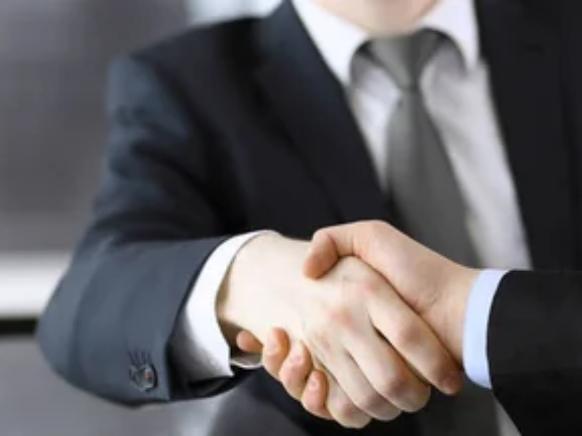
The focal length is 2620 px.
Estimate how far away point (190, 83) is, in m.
2.054
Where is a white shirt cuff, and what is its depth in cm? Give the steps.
Location: (205, 319)
Opposite edges: (199, 380), (223, 243)
Size in the image = sqrt((223 - 199)^2 + (380 - 243)^2) = 139 px
Actual size: about 9.4 cm
Distance = focal length * actual size / size in the image = 2620 * 9.4 / 139 = 177.2 cm
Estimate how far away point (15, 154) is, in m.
3.504
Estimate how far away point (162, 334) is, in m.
1.782
